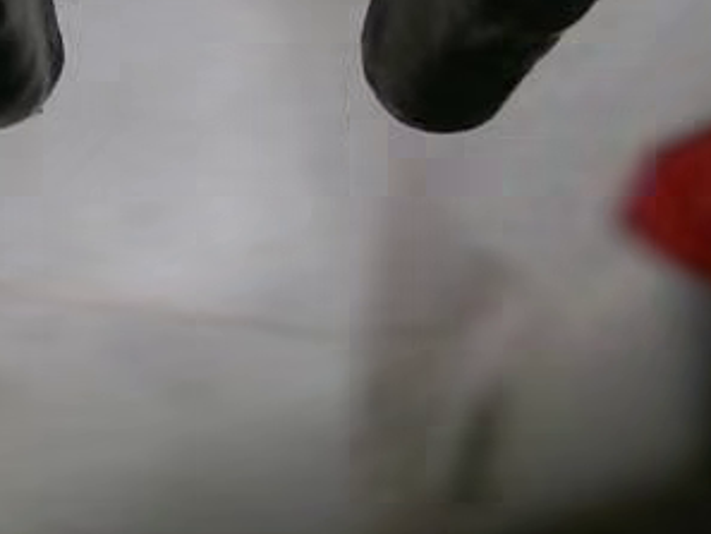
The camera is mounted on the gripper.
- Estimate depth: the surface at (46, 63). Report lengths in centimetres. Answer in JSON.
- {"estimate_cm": 9.1}
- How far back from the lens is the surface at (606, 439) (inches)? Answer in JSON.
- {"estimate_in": 35.0}
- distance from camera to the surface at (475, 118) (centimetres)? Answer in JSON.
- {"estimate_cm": 9.9}
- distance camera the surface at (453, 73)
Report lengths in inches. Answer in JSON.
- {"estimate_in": 3.5}
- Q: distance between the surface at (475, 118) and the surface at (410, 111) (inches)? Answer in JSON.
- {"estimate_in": 0.3}
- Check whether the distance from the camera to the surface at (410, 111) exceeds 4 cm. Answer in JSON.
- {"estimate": true}
